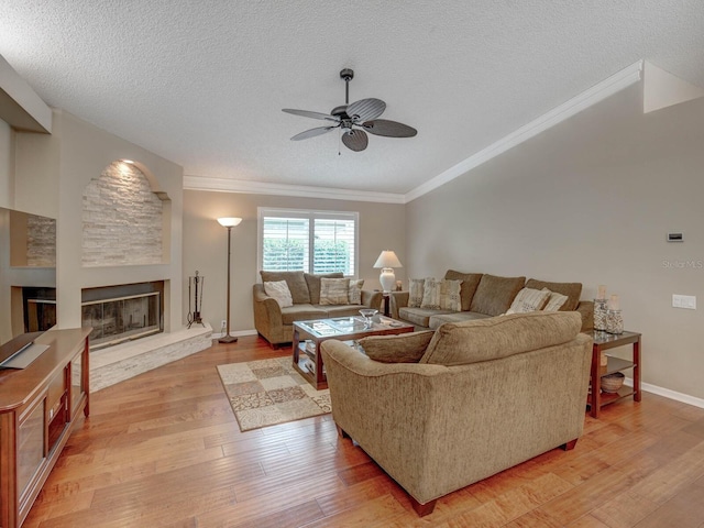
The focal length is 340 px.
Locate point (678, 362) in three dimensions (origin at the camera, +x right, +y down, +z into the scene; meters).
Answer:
(2.93, 0.88, 3.08)

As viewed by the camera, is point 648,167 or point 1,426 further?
point 648,167

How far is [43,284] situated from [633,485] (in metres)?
4.00

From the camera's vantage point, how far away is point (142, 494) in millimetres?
1826

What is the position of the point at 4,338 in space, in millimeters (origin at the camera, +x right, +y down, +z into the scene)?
(-1876, 401, 1855)

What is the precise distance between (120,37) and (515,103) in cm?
358

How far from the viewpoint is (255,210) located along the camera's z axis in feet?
18.1

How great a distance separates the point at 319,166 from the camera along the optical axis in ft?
16.4

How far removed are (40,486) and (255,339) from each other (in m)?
3.44

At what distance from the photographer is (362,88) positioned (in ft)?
10.2

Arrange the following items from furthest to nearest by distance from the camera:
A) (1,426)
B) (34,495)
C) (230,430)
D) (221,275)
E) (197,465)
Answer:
(221,275) > (230,430) > (197,465) > (34,495) > (1,426)

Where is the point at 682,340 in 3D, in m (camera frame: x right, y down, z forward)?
(2.94, 0.68, 3.05)

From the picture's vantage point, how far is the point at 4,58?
2.30 metres

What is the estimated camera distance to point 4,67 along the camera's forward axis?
2.24 meters

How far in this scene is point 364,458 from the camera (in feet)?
7.11

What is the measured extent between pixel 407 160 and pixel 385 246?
6.57 feet

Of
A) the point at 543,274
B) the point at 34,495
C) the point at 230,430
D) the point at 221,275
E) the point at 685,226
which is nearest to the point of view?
the point at 34,495

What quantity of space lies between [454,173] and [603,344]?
3438 millimetres

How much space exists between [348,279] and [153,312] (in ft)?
9.06

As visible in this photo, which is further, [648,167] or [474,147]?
[474,147]

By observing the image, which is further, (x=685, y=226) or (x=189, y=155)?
(x=189, y=155)

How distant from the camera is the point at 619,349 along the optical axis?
3.46 m

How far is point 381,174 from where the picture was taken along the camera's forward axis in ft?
18.0
